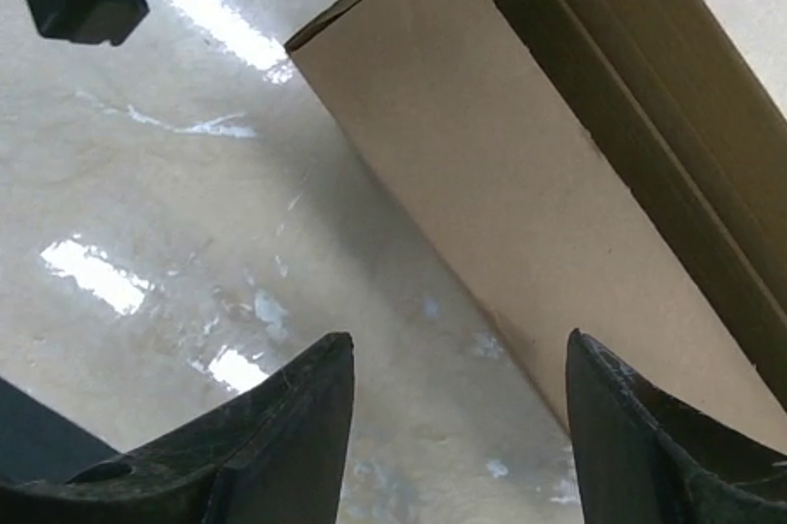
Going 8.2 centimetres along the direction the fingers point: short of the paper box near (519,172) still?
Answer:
No
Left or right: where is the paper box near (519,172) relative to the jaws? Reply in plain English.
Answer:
To center on the paper box near (519,172), the arm must translate right.
